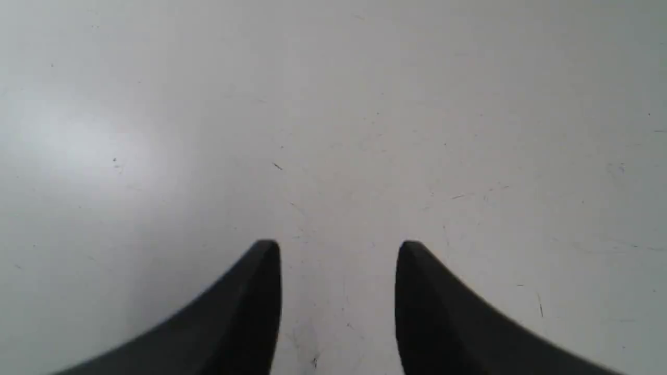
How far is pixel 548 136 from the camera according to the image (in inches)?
13.14

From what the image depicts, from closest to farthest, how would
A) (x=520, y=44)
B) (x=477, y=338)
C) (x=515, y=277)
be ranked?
(x=477, y=338)
(x=515, y=277)
(x=520, y=44)

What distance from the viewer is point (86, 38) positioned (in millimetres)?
391

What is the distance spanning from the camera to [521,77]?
1.159ft

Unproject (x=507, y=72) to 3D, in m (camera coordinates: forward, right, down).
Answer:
(0.355, 0.129, -0.079)

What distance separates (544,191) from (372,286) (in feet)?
0.439

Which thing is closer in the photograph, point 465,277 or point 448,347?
point 448,347

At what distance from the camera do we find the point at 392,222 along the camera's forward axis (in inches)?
12.43

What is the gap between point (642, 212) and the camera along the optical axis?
1.013 ft

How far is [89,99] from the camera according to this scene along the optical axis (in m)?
0.367

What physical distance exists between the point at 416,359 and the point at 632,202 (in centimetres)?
28.1

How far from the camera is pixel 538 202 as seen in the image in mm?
315

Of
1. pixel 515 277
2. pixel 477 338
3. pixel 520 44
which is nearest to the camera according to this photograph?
pixel 477 338

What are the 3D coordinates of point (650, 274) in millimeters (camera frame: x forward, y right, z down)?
(293, 196, 62)

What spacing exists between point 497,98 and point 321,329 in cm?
20.8

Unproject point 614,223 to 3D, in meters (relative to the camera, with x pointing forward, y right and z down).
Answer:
(0.307, 0.181, 0.031)

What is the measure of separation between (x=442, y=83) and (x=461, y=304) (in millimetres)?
293

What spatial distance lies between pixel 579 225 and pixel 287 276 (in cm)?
19.4

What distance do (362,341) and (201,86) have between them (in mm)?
225

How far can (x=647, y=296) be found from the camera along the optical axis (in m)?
0.288

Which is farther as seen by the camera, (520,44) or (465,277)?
(520,44)

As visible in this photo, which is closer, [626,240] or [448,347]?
[448,347]

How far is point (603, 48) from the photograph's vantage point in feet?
1.178
